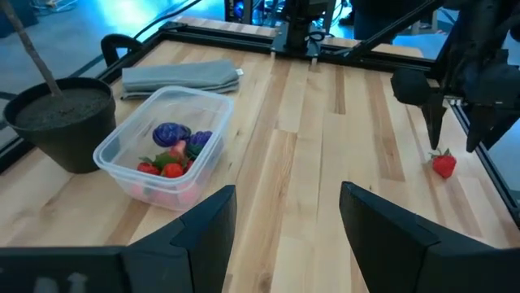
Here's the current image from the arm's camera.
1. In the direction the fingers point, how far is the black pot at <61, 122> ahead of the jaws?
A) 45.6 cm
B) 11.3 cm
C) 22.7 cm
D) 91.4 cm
C) 22.7 cm
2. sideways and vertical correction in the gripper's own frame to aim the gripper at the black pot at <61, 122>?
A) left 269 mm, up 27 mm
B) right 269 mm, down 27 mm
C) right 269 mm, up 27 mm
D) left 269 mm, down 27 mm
D) left 269 mm, down 27 mm
